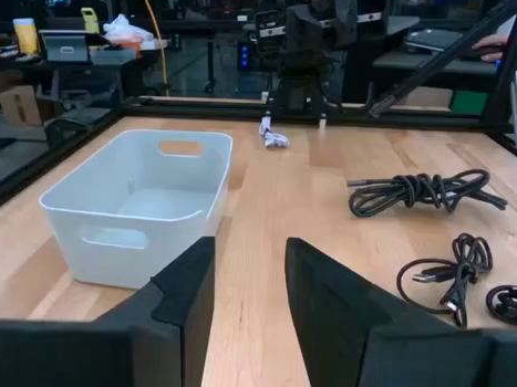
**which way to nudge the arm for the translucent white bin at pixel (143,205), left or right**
left

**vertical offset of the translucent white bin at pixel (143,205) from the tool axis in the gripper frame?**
down 11.7 cm

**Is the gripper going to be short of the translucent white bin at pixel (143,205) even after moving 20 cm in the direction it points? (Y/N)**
Y

